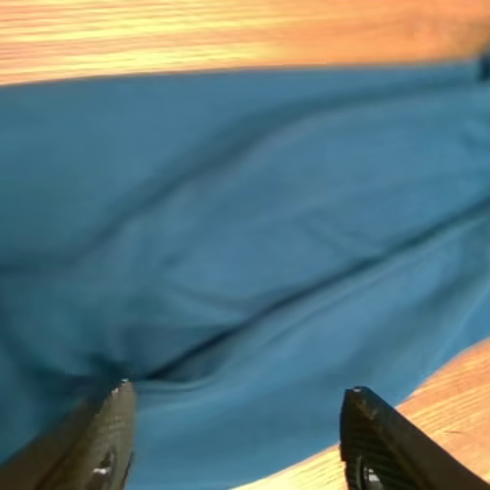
Question: How far does the arm still need to advance before the fingertips are even with the plain mid-blue garment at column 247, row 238? (Unit: cm) Round it. Say it as you would aloud.
Answer: Nineteen centimetres

